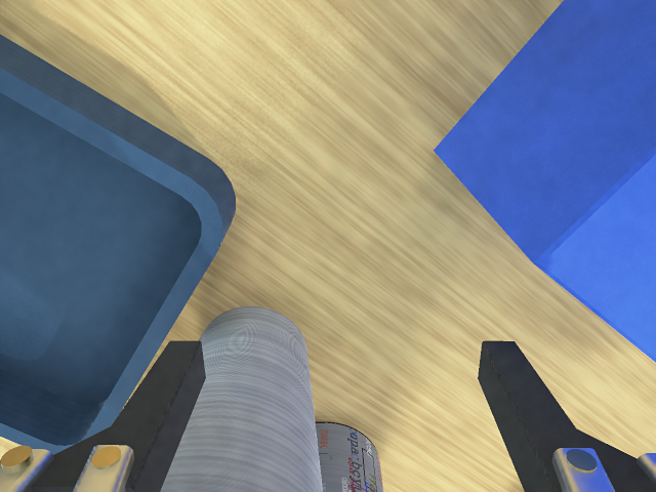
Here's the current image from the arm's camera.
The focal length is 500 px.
<question>On which side, left or right, of the fingers is the cup?</question>
<answer>Left</answer>
<question>Give the straight-line distance between the spot at [25, 141] and the tool tip. Give it in metres.</question>
<answer>Around 0.139 meters</answer>
<question>How big is the gap between the gripper tips and the spot at [318, 65] (metres)?</question>
<answer>Around 0.102 meters</answer>
<question>Figure out the distance from the fingertips to the spot at [328, 433]. Give it in metres.</question>
<answer>Around 0.112 meters</answer>
<question>Based on the wrist camera, what up or down move of the end effector aligns it with the cup (metres)?</question>
<answer>Down by 0.026 meters</answer>
<question>Looking down the gripper's axis, how far ahead of the tips is the cup (metres)?</question>
<answer>Around 0.012 meters</answer>
